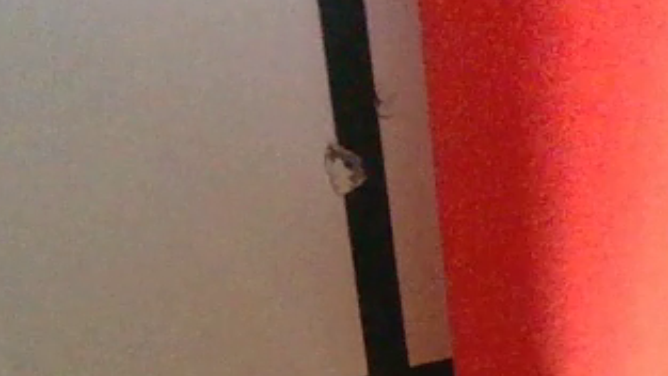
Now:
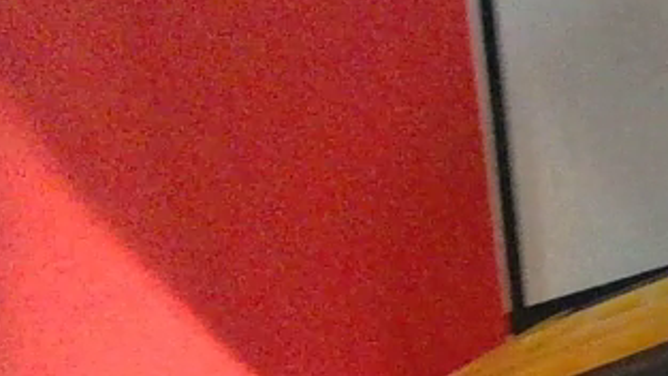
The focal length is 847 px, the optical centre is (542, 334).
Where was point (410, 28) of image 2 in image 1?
out of view
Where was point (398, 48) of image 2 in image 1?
out of view
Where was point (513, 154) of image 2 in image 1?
out of view
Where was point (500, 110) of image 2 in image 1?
out of view
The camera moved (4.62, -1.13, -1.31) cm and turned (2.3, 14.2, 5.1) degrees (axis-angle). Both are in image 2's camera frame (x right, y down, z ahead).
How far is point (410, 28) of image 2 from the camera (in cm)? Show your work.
Same point in image 1: out of view, so can't triangulate
Depth by eye ~ 12.6 cm
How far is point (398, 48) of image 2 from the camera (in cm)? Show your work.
Same point in image 1: out of view, so can't triangulate
Depth by eye ~ 12.5 cm
